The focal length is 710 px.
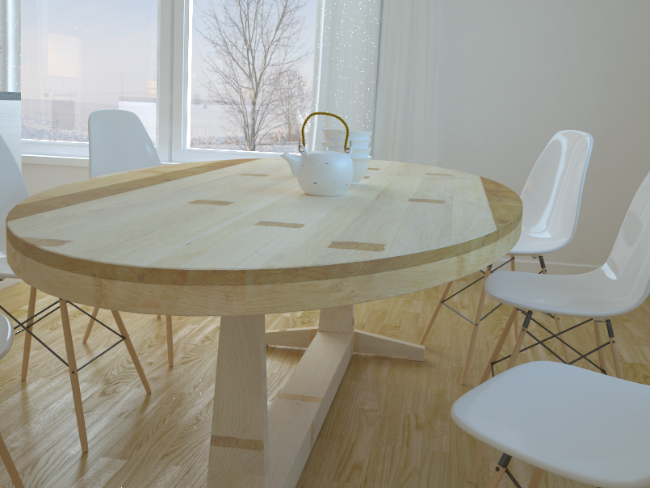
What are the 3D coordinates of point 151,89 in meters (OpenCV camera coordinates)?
(-1.12, -0.99, 4.59)

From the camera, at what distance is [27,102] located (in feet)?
15.6

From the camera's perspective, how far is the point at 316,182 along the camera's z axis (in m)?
1.78

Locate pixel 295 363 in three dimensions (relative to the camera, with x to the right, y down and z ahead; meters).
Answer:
(-0.11, 0.44, 2.70)

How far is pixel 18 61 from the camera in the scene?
15.1 ft

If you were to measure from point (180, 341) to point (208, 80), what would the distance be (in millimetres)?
2148

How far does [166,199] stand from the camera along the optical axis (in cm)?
164

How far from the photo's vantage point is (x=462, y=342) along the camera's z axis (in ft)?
9.79

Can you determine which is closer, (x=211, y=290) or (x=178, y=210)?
(x=211, y=290)

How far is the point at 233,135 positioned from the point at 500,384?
137 inches

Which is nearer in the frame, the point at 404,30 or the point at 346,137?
the point at 346,137

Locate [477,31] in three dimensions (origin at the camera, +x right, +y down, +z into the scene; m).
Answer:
(0.89, -1.24, 4.06)

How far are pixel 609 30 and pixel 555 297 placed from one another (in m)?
2.55

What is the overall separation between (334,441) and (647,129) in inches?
114

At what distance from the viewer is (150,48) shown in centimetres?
454

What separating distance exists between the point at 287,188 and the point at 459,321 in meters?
1.60

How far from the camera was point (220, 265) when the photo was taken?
1017 millimetres

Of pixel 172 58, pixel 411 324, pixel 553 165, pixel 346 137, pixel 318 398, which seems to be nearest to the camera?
pixel 346 137

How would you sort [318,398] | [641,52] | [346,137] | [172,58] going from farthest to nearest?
[172,58] > [641,52] > [318,398] > [346,137]

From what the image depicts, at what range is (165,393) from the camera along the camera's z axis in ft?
7.90

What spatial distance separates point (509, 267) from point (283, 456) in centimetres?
277

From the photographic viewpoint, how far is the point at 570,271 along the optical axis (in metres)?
4.21

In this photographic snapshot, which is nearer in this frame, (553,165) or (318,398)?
(318,398)
